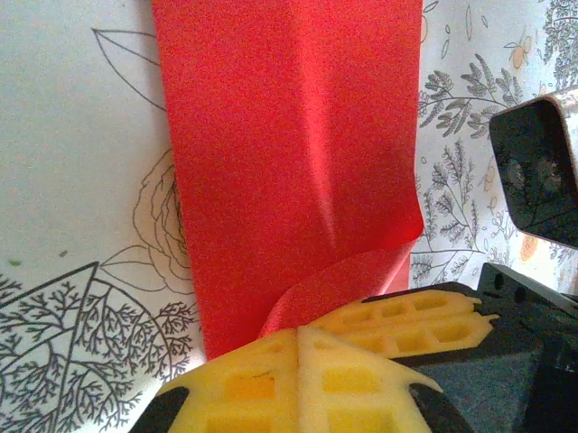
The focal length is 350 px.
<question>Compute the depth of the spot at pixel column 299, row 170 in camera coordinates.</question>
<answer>Roughly 10.3 centimeters from the viewpoint.</answer>
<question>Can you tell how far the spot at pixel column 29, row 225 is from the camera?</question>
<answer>That's 6.5 centimeters.</answer>
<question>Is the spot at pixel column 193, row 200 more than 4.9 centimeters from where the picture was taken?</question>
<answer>yep</answer>
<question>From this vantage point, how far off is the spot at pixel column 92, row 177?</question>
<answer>It's roughly 7.0 centimeters from the lens.</answer>
